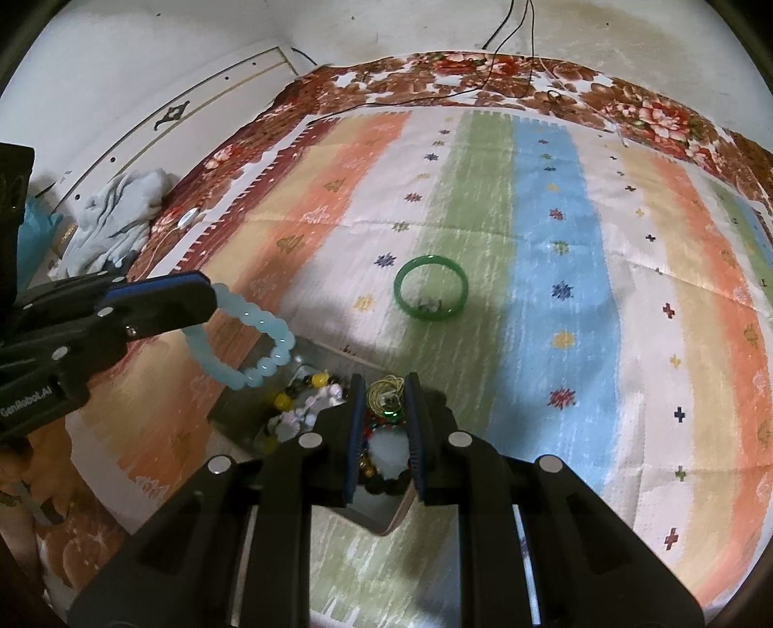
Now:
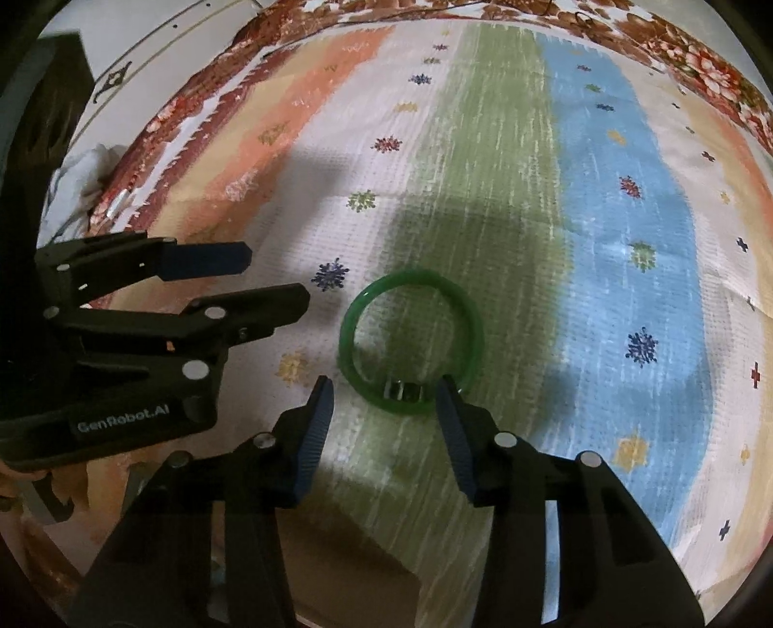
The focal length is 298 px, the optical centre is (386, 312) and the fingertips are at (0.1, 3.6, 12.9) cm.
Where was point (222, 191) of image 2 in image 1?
[300, 216]
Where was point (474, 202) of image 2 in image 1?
[462, 227]
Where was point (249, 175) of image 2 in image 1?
[321, 209]
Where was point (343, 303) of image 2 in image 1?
[393, 273]
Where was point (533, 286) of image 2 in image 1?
[493, 265]
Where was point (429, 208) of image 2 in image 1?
[438, 230]
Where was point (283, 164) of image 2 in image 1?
[347, 205]
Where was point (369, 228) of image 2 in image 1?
[406, 240]
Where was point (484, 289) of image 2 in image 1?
[468, 265]
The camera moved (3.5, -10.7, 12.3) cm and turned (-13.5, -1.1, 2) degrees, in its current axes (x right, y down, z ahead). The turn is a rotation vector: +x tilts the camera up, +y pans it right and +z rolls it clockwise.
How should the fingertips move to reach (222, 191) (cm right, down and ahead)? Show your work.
Match in image 1: (300, 216)
Lens distortion: too large to triangulate
Depth: about 23.7 cm
Right of the camera: about -15.7 cm
Down from the camera: about -11.7 cm
Offset = (right, down, depth) - fingertips = (-15.7, -11.7, 23.7) - (0.1, 3.6, 12.9) = (-15.8, -15.3, 10.8) cm
Is that point where the fingertips would close? no
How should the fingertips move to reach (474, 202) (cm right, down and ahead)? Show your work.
Match in image 1: (462, 227)
Lens distortion: small
Without the rotation = (462, 227) rotated by (13.5, 1.1, -2) degrees = (472, 140)
Shift in y = 140 - 202 = -62 px
Pixels from centre = 140 - 312 = -172 px
Depth = (focal length * move down - pixels from centre * move ahead) / shift = (298 * (-10.7) - (-172) * 12.3) / (-62) = (-3188.6 - (-2115.6)) / (-62) = -1073 / (-62) = 17.3 cm
Right of the camera: about 5.6 cm
Down from the camera: about -7.0 cm
Offset = (right, down, depth) - fingertips = (5.6, -7.0, 17.3) - (0.1, 3.6, 12.9) = (5.5, -10.6, 4.4) cm
Is that point where the fingertips would close? no
